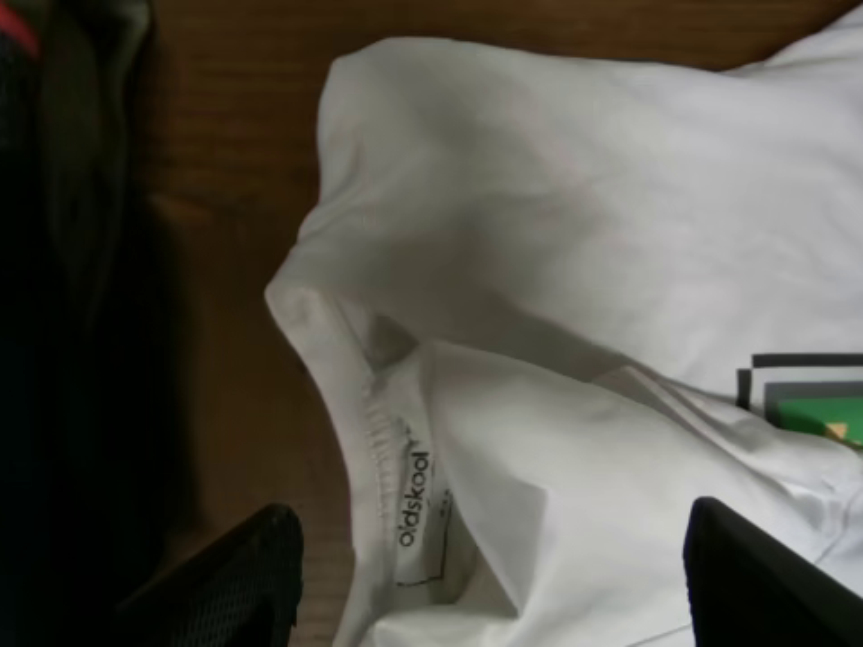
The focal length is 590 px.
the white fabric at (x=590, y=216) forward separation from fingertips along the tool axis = 17 centimeters.
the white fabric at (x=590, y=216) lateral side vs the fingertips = Right.
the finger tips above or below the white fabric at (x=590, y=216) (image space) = Below.
